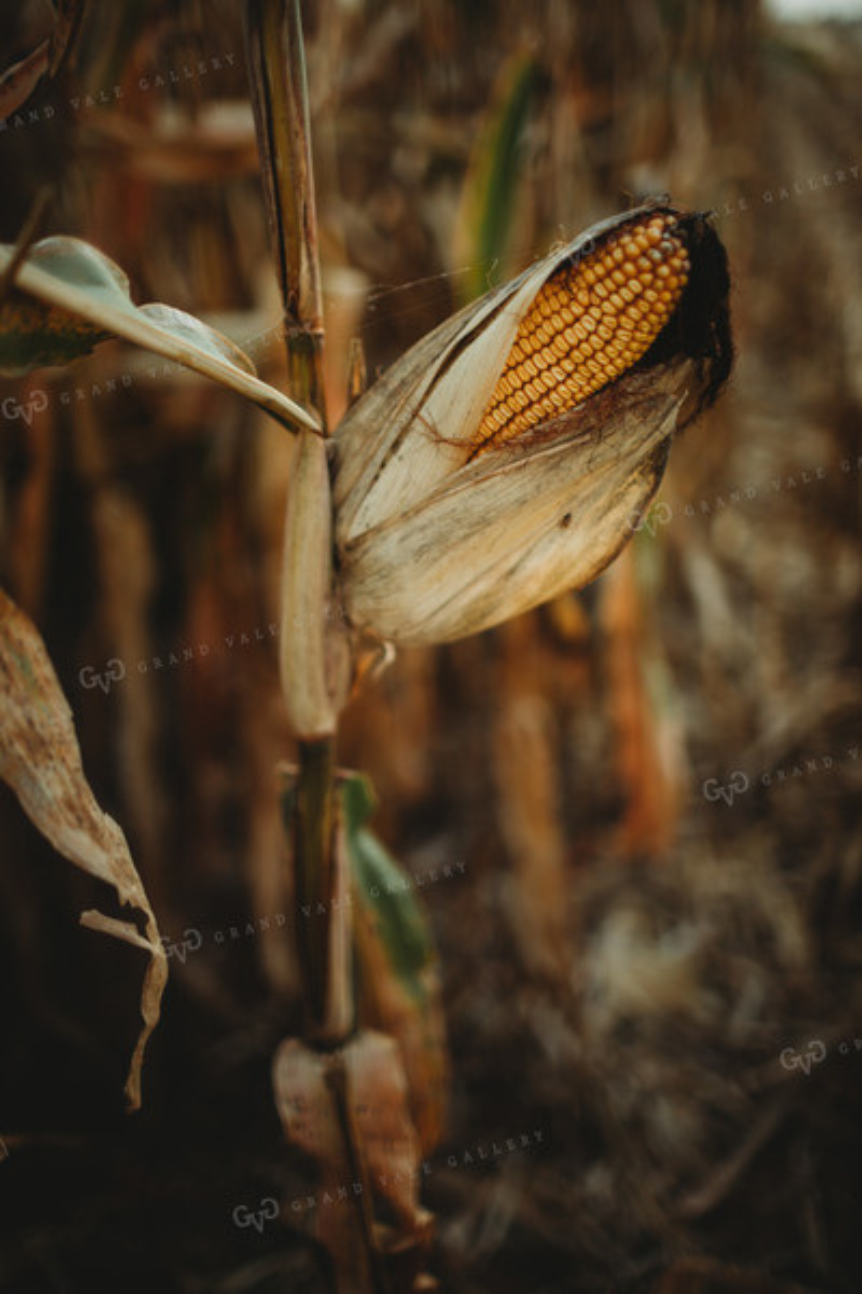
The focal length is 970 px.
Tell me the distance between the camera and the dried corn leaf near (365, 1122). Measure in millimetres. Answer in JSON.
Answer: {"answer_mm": 435}
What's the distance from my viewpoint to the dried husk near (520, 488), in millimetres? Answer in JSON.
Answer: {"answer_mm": 361}
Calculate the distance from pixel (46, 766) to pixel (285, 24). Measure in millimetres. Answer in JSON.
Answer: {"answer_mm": 275}
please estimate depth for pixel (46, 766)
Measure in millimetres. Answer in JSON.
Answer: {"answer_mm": 359}
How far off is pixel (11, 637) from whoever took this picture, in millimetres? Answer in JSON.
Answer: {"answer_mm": 354}
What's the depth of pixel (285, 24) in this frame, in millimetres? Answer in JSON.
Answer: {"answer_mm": 331}
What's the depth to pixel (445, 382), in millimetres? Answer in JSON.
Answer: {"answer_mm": 354}
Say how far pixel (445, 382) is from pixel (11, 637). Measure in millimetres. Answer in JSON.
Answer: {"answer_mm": 184}
